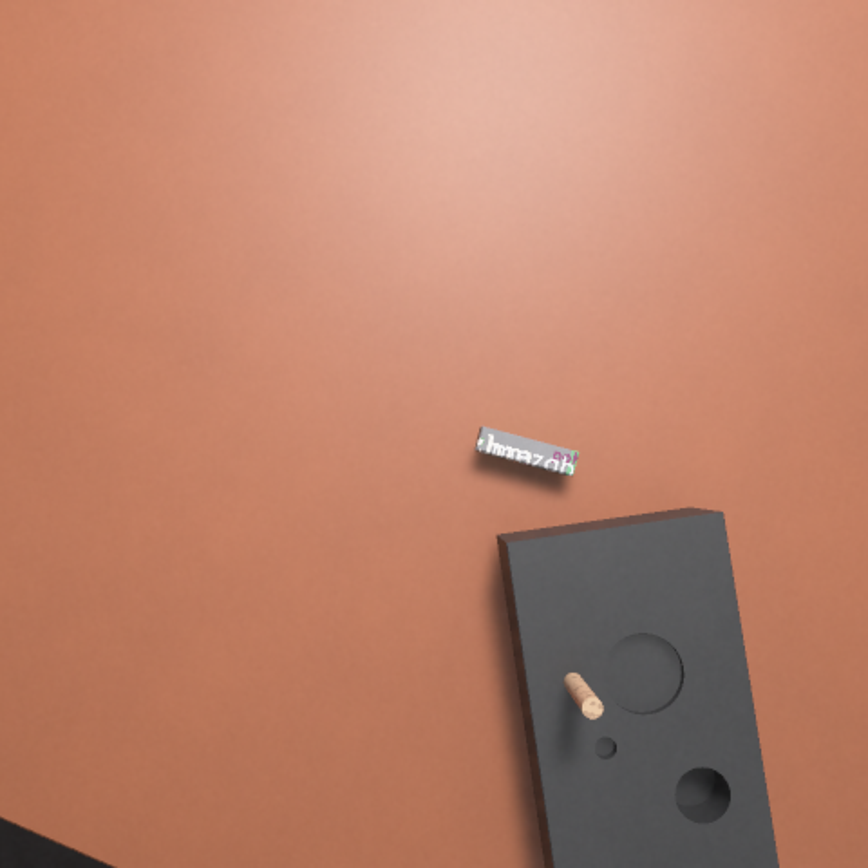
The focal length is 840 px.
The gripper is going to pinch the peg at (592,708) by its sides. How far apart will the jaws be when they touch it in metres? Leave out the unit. 0.009
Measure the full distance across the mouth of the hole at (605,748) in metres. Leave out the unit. 0.011
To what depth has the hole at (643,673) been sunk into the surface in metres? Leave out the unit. 0.004
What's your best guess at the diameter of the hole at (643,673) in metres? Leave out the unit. 0.039
